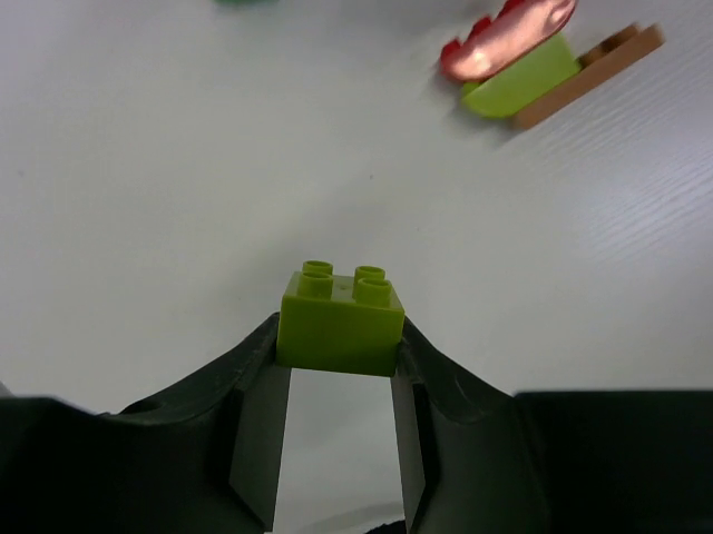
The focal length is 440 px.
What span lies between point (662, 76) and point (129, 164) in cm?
28.8

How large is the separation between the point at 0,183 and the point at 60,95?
0.074 meters

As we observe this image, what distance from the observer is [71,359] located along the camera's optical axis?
1.009 feet

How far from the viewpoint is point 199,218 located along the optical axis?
26.2 centimetres

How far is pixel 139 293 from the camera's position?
0.283m

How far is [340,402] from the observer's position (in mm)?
287

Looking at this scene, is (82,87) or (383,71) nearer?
(383,71)

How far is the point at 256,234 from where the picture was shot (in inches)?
10.24

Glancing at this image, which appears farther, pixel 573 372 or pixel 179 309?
pixel 179 309

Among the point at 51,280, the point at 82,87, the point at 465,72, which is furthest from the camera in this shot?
the point at 51,280

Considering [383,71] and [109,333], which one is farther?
[109,333]

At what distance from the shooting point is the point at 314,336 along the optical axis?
0.379 feet

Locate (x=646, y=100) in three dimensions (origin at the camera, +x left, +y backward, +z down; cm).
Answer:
(-14.0, -21.1, -8.2)

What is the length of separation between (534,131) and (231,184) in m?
0.168

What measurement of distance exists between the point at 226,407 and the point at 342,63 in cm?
20.0

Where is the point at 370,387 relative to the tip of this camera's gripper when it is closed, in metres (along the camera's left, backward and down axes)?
(-0.013, -0.132, 0.059)

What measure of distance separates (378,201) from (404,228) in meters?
0.021

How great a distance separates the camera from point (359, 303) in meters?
0.116

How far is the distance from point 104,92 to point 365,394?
239mm

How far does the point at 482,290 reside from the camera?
0.251m

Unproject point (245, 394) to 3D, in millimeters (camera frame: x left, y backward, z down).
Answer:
(22, -83, 24)

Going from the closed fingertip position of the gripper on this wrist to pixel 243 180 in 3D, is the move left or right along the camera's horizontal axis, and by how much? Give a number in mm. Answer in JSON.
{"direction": "left", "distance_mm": 61}

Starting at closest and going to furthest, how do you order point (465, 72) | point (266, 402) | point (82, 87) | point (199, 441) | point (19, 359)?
point (199, 441) → point (266, 402) → point (465, 72) → point (82, 87) → point (19, 359)

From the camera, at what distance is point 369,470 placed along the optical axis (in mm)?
301

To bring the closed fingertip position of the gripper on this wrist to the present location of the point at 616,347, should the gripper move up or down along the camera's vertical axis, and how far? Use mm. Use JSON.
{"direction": "down", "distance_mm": 28}

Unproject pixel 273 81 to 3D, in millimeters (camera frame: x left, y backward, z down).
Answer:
(47, -233, -100)

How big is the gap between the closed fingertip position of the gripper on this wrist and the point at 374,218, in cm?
11.0
